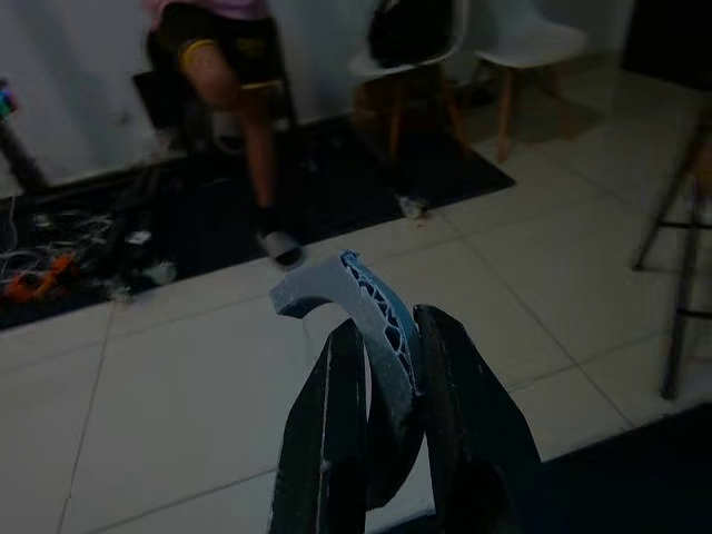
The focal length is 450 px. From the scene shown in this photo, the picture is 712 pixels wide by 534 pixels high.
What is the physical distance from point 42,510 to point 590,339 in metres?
1.16

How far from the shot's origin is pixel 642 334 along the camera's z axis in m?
0.94

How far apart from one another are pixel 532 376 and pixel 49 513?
0.99 metres

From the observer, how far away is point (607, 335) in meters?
0.96

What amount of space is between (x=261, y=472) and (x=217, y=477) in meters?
0.09

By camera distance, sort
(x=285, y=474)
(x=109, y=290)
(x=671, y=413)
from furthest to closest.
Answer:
(x=109, y=290) > (x=671, y=413) > (x=285, y=474)

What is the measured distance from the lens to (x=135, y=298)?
1.38 meters

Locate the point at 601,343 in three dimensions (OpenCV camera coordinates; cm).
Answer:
(51.4, 17.6, 94.6)

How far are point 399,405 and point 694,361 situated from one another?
3.413 ft

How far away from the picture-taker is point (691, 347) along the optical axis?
89.4 centimetres

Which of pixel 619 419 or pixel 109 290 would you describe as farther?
pixel 109 290

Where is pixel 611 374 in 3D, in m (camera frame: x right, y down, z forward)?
(0.502, 0.226, 0.887)

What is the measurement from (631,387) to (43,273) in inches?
66.10

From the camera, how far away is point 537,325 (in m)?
1.01

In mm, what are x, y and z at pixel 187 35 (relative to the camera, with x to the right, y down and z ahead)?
(-393, -522, 1050)

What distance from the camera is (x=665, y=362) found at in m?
0.88

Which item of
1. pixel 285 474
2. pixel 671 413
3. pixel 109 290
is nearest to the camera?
pixel 285 474

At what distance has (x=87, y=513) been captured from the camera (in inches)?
33.94

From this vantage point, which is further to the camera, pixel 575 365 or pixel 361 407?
pixel 575 365

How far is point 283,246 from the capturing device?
4.502 feet

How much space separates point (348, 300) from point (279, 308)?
3.7 centimetres

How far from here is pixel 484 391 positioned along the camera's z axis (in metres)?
0.07

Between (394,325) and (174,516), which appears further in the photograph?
(174,516)
